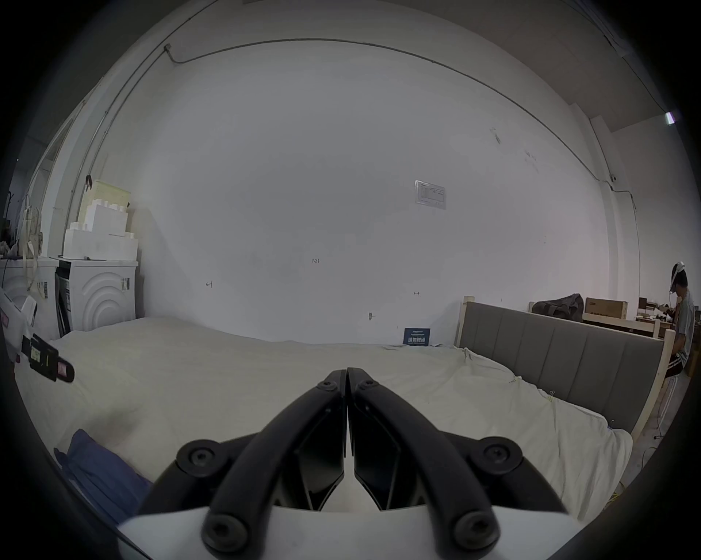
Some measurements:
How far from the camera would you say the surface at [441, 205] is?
It's 121.8 cm away.
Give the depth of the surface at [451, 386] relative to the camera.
65.5 cm, roughly.
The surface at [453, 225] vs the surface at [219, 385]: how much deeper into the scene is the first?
by 71.4 cm
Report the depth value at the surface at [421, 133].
That's 118.5 cm.
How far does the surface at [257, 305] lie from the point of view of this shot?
Somewhere near 110.2 cm.
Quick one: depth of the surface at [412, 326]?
Estimated at 121.5 cm.
